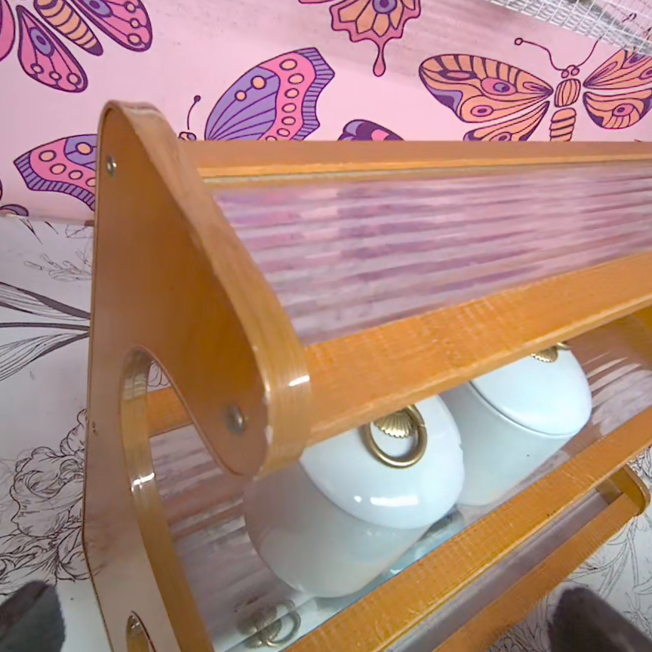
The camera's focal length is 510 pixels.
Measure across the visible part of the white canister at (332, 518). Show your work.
Real size ~ 9.2 cm
Opposite edges: (264, 561), (459, 442)
Apparent size = sqrt((459 - 264)**2 + (561 - 442)**2) = 228 px
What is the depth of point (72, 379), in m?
0.424
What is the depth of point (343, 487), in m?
0.172
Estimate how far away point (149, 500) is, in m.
0.198
